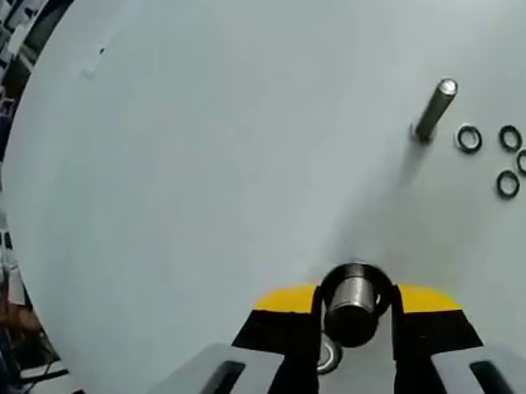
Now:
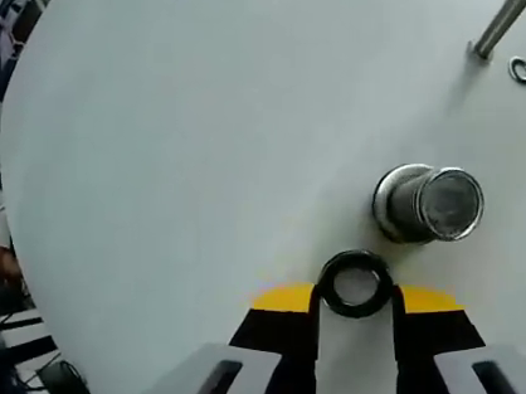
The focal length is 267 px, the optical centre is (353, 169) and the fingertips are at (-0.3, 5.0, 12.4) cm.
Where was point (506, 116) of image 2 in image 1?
[453, 189]
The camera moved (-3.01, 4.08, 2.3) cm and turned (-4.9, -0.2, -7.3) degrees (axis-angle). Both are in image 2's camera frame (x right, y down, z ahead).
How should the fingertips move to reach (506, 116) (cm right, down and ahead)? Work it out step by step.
In image 1: (453, 189)
Lens distortion: too large to triangulate
Depth by eye ≈ 14.1 cm
Right of the camera ≈ 9.3 cm
Down from the camera ≈ -3.2 cm
From the fingertips = (right, down, depth) − fingertips = (9.3, -3.2, 14.1) − (-0.3, 5.0, 12.4) = (9.6, -8.2, 1.7) cm
Would the fingertips close on that exact spot? no
